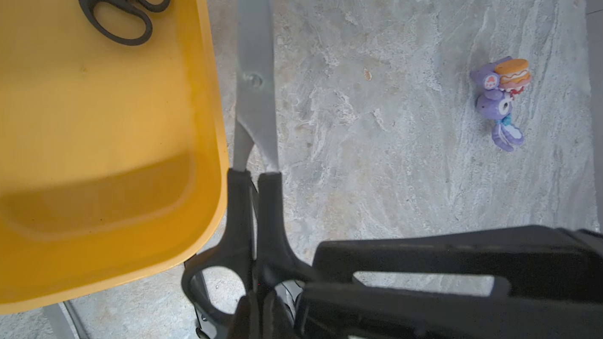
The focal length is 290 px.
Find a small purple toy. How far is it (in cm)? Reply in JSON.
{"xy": [501, 77], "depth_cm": 29.1}
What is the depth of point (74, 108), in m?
0.194
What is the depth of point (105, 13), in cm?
19.4
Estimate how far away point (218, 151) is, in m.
0.169
